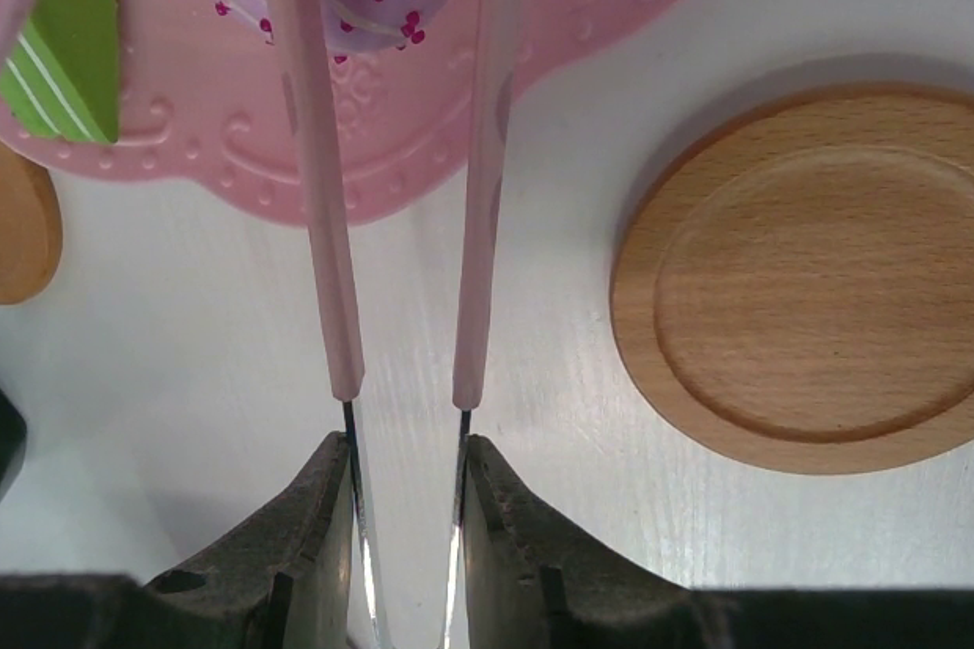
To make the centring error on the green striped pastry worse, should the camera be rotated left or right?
right
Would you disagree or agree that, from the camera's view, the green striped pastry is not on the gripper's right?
agree
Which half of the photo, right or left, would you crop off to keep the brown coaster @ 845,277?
left
